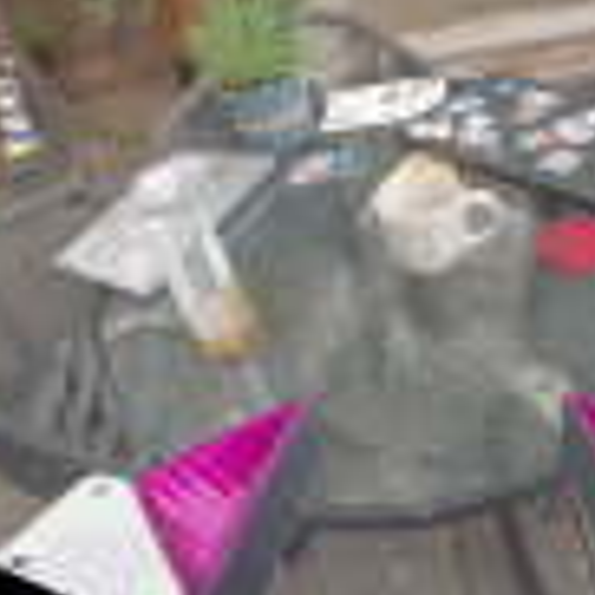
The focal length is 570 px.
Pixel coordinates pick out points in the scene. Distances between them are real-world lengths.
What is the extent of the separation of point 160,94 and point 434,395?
3110mm

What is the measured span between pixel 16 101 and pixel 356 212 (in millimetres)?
2702

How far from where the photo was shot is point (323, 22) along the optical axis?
136.9 cm

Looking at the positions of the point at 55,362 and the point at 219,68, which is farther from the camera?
the point at 55,362

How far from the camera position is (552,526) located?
48.51 inches

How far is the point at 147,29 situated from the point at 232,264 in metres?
2.715

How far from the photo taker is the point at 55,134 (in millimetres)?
3058

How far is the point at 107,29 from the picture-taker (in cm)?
289.9

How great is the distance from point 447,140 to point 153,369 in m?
0.493

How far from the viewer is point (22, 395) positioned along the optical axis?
1187mm

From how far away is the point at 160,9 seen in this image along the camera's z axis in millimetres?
2535

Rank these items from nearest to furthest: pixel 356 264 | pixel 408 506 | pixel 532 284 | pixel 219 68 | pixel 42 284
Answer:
1. pixel 408 506
2. pixel 532 284
3. pixel 356 264
4. pixel 219 68
5. pixel 42 284

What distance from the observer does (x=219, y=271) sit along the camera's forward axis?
0.569 meters

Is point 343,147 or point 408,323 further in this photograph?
point 343,147

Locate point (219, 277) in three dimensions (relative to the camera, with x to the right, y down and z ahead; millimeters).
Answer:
(-80, -17, 574)

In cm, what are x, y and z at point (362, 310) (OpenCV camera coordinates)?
(6.7, 1.4, 59.8)

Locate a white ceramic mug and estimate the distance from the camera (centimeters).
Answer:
(428,219), 54.0 centimeters

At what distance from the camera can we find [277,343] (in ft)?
1.972
